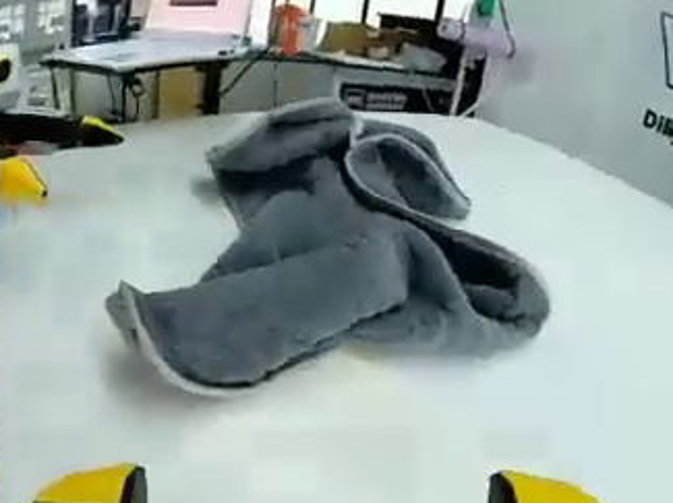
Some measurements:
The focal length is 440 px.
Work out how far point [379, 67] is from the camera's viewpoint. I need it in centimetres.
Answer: 226.9 cm
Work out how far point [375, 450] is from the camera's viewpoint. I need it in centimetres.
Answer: 20.8 cm
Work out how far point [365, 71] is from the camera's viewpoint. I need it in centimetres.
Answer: 223.9 cm
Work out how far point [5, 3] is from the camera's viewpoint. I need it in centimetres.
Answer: 349.3 cm
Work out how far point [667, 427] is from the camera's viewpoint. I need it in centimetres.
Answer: 23.2 cm
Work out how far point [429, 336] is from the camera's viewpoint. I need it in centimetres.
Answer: 26.4 cm
